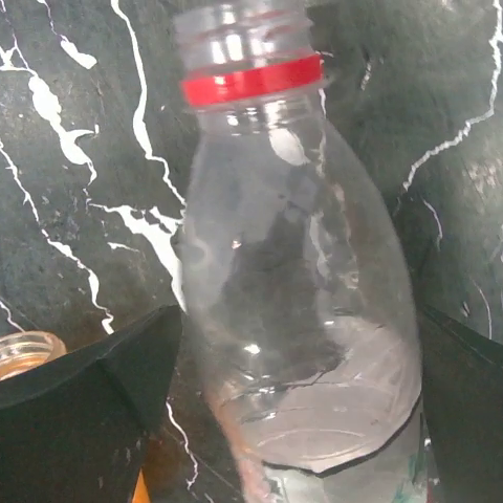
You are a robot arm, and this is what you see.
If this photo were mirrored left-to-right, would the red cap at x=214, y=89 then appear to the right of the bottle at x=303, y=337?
yes

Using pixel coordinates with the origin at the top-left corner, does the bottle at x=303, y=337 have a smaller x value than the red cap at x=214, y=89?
no

